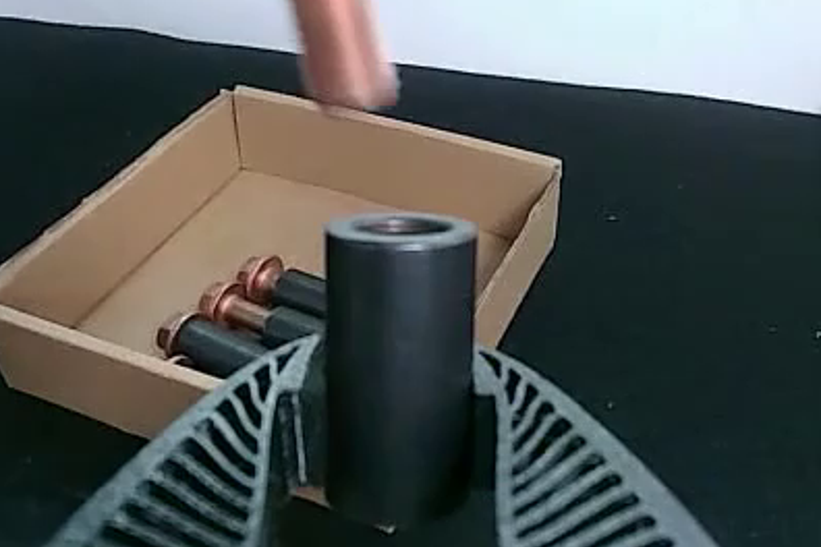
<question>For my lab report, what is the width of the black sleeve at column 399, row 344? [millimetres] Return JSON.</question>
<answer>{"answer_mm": 19}</answer>
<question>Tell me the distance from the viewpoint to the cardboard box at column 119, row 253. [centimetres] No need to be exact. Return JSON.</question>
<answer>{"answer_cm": 37}</answer>
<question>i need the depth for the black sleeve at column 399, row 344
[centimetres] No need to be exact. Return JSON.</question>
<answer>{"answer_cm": 12}</answer>
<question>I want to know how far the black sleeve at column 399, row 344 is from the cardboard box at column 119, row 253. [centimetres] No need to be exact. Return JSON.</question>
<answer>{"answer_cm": 28}</answer>
